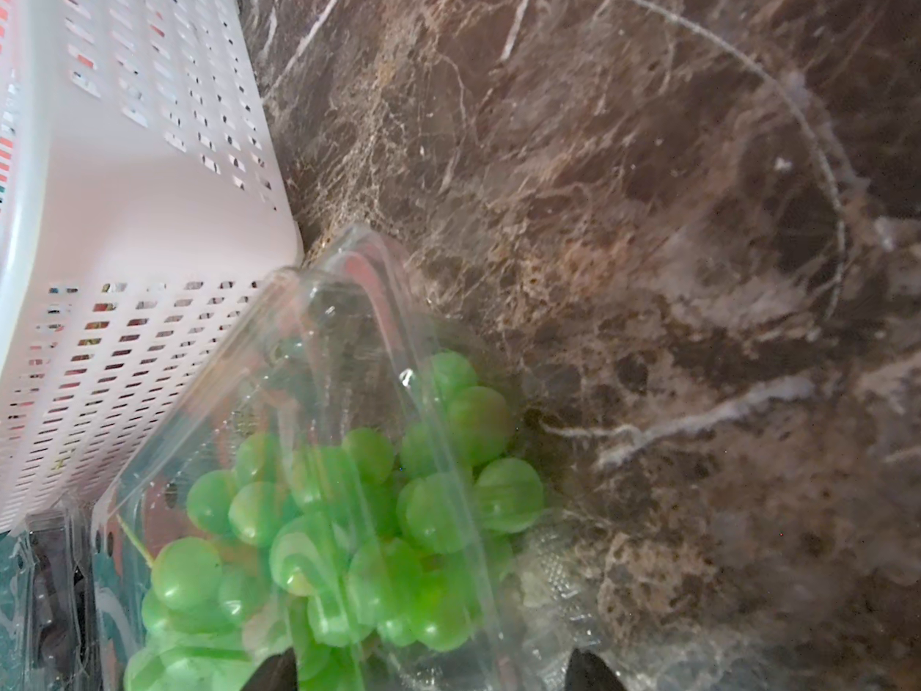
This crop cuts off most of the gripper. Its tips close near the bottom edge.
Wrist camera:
my fingertips and the white basket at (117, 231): how far apart? A rough figure will do. Tell me briefly.
Something like 14 centimetres.
